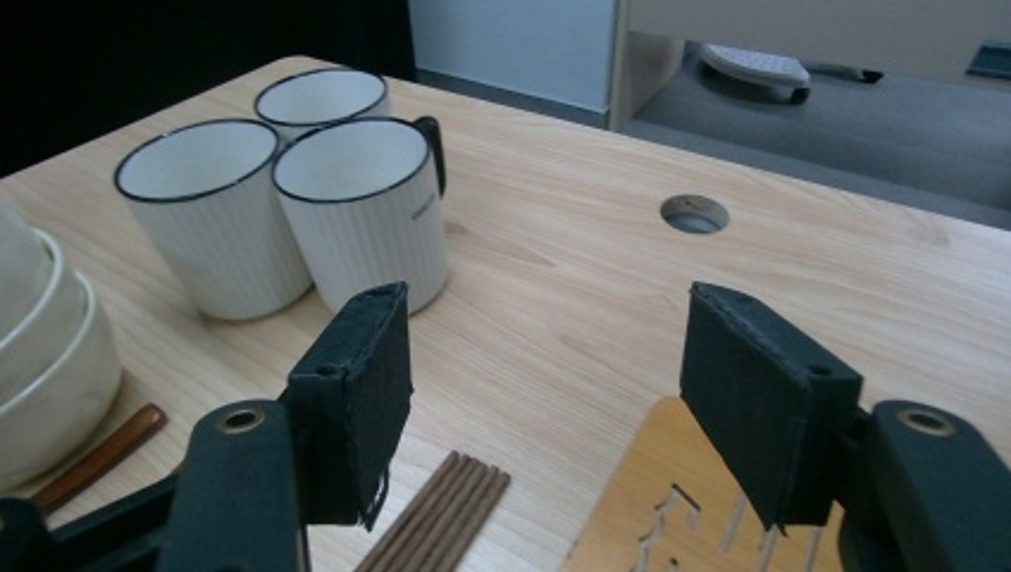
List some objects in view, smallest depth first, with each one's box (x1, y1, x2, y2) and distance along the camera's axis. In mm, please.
white bowl: [0, 231, 86, 405]; 219 mm
brown wooden chopstick: [358, 450, 510, 570]; 224 mm
wooden cutting board: [565, 398, 842, 572]; 230 mm
white bowl: [0, 274, 122, 493]; 231 mm
white ribbed mug: [274, 117, 448, 312]; 250 mm
white ribbed mug: [114, 119, 312, 319]; 259 mm
brown wooden chopstick: [31, 403, 167, 515]; 267 mm
white ribbed mug: [255, 67, 389, 143]; 365 mm
white office chair base: [701, 43, 811, 105]; 1715 mm

